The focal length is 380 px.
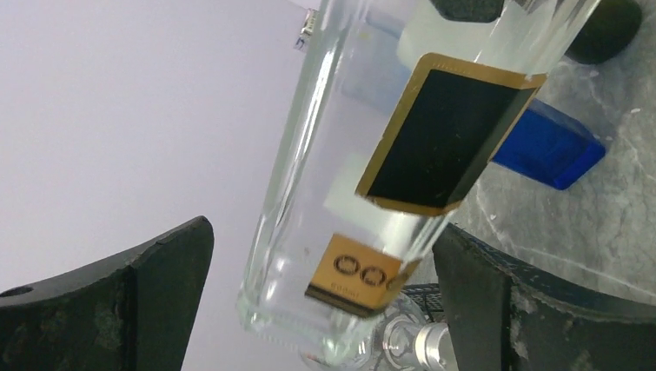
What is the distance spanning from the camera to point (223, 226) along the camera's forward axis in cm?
60.9

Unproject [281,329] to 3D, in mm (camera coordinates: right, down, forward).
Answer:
(-20, 63, 164)

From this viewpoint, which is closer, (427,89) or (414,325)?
(427,89)

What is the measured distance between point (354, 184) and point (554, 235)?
35.2 centimetres

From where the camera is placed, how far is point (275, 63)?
705 millimetres

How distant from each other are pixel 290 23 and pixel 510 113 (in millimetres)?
715

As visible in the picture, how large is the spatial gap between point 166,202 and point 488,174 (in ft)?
1.572

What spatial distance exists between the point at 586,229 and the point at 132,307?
393 millimetres

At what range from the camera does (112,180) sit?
1.876 feet

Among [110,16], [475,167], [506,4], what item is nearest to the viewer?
[506,4]

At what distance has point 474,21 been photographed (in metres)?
0.084

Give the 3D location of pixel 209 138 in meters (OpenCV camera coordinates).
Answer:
(-0.198, -0.079, 0.633)

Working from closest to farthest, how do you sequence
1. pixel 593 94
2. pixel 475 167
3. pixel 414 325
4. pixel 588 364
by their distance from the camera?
pixel 588 364, pixel 475 167, pixel 414 325, pixel 593 94

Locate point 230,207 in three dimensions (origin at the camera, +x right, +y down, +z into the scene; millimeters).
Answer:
(-159, 36, 619)

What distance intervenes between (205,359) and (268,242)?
0.501 meters

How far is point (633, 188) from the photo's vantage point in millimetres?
322

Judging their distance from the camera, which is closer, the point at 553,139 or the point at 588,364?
the point at 588,364

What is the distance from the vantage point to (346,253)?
0.133 m

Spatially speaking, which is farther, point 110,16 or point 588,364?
point 110,16

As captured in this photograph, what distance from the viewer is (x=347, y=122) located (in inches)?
4.24

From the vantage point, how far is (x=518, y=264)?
0.098 meters

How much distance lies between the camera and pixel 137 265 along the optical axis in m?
0.095

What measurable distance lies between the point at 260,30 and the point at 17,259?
1.728ft
